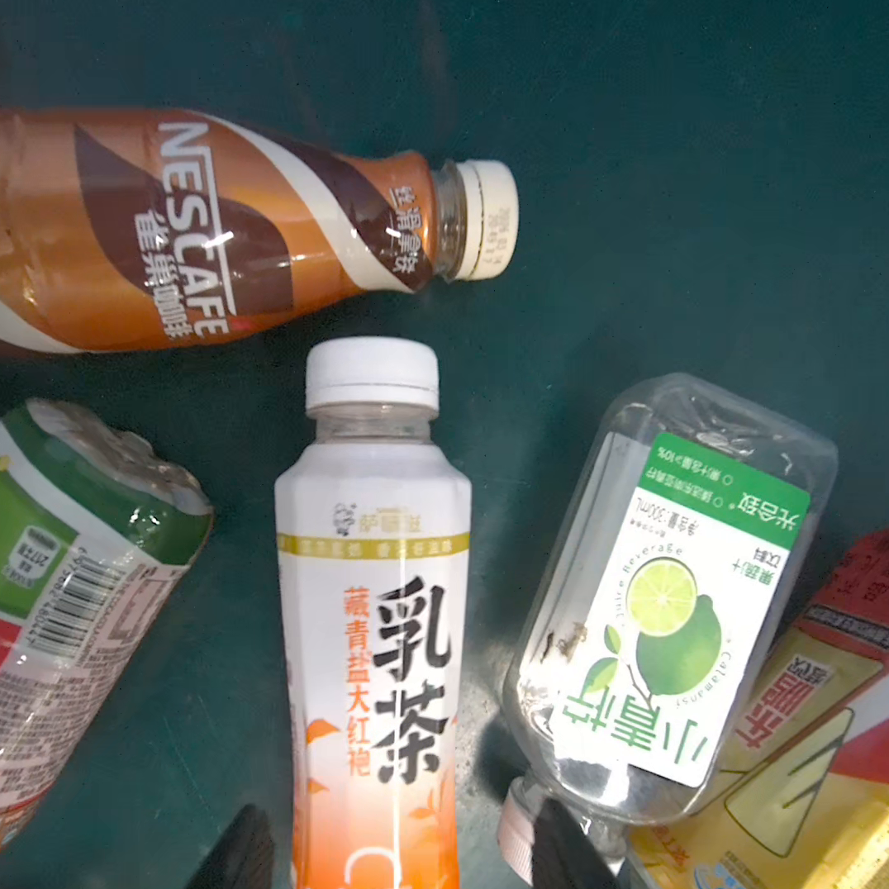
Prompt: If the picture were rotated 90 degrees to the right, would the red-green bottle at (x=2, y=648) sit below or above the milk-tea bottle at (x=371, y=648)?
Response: above

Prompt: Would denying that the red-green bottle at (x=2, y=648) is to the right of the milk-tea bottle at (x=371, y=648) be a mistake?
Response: no

